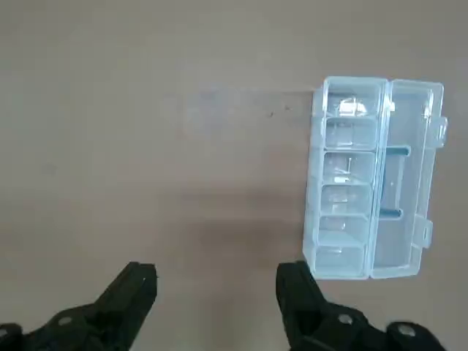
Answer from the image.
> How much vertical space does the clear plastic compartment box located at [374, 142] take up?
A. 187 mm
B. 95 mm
B. 95 mm
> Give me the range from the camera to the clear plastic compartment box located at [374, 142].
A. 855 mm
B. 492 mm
B. 492 mm
